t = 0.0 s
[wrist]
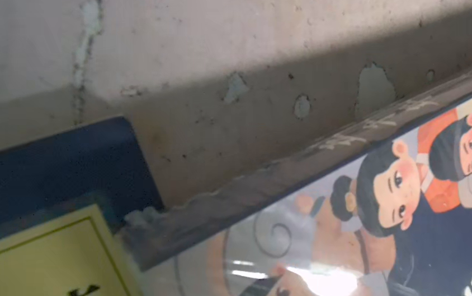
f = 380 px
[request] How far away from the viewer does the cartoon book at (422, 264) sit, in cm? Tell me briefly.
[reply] I'd say 10.4 cm.
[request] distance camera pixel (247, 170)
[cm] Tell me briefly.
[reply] Approximately 12.2 cm.
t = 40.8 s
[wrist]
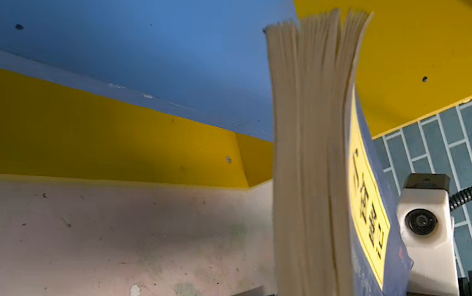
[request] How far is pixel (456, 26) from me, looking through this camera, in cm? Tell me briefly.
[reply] The camera is 38.5 cm from pixel (456, 26).
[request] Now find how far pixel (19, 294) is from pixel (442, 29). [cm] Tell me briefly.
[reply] Estimated: 43.9 cm.
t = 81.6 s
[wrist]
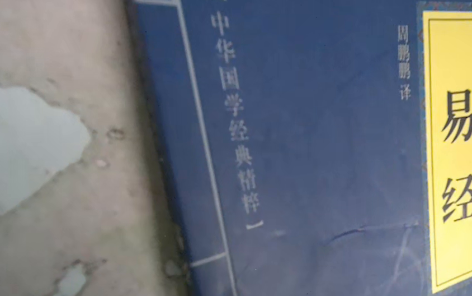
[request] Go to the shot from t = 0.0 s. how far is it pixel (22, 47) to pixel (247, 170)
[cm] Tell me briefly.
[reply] 5.9 cm
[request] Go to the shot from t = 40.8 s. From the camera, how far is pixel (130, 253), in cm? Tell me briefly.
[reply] About 36.8 cm from the camera.
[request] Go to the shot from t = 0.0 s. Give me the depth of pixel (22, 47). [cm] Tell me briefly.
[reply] It's roughly 10.4 cm from the lens.
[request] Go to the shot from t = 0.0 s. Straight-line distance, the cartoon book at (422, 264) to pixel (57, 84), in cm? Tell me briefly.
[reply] Straight line: 10.7 cm.
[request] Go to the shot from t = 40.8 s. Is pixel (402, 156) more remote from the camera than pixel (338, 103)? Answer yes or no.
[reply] Yes.
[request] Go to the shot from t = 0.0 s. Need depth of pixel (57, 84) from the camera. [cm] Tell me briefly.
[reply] Looks like 10.6 cm.
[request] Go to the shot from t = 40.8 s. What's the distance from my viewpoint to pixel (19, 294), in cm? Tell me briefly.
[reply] Around 29.2 cm.
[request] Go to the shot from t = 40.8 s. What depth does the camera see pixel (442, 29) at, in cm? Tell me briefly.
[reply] About 39.4 cm.
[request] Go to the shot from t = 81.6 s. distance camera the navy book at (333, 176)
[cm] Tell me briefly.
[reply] 10.1 cm.
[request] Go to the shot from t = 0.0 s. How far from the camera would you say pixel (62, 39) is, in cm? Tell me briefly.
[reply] About 10.6 cm.
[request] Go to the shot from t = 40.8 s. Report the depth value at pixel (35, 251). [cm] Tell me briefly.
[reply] Its depth is about 31.2 cm.
